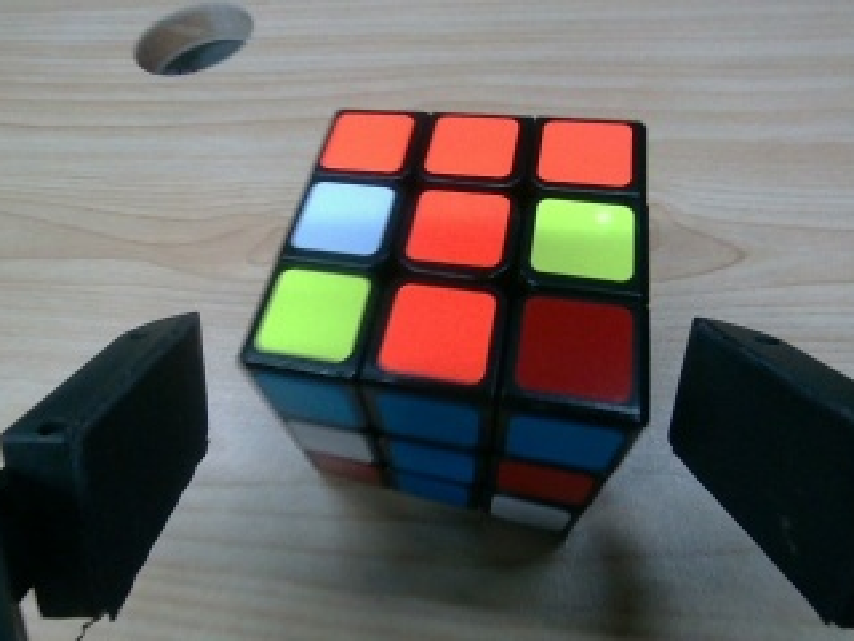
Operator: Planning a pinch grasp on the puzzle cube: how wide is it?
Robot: approximately 53 millimetres
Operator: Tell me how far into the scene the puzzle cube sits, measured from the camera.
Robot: approximately 86 millimetres
